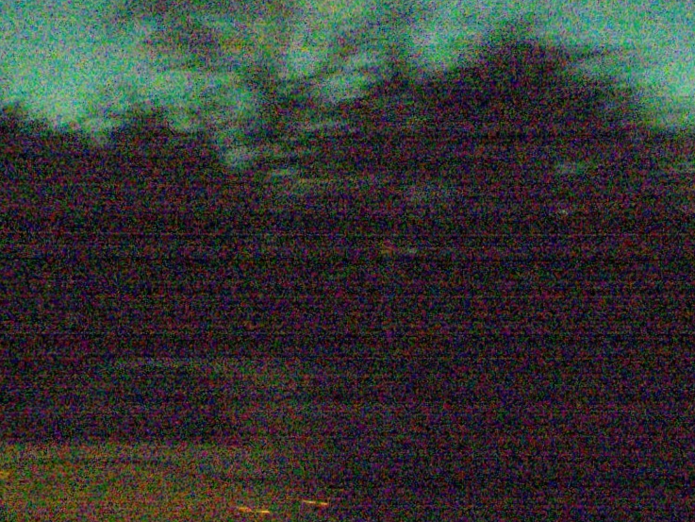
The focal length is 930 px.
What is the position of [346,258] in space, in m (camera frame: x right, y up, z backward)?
(0.01, 0.02, -9.11)

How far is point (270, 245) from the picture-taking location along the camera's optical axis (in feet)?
30.5

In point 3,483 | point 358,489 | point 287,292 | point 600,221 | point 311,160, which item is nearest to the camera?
point 358,489

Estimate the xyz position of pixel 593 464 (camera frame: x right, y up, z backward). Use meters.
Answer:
(2.72, -2.16, -9.88)

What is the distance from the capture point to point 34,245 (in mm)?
12303

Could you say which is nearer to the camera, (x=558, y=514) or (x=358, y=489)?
(x=358, y=489)

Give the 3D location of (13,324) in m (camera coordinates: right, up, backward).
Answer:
(-4.79, -0.91, -14.06)

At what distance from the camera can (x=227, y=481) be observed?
15.5ft

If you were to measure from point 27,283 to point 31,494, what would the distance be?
8292 mm

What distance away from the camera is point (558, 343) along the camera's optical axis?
8.95 m

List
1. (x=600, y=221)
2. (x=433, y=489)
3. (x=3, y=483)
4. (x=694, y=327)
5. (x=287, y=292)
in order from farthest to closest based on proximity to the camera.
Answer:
(x=287, y=292), (x=600, y=221), (x=694, y=327), (x=3, y=483), (x=433, y=489)

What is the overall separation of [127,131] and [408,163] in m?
5.31

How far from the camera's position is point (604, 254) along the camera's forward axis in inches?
336

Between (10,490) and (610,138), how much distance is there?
5867mm

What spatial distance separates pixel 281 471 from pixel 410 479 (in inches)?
31.5

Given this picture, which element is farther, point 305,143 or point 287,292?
point 287,292

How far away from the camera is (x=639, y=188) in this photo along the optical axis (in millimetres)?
9099

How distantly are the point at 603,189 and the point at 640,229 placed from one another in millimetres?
668

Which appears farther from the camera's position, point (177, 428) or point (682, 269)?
point (682, 269)

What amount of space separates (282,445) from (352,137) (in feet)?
15.8

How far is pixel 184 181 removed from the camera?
11.1m

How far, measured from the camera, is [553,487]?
9.49m

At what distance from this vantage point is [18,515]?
5857 millimetres
